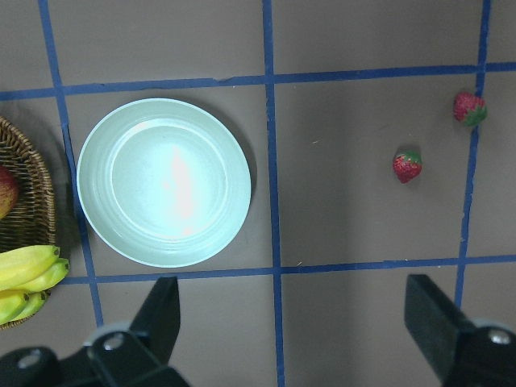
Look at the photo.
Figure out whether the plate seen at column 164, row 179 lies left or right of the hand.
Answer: left
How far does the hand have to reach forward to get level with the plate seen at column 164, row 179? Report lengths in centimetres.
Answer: 28.8 centimetres
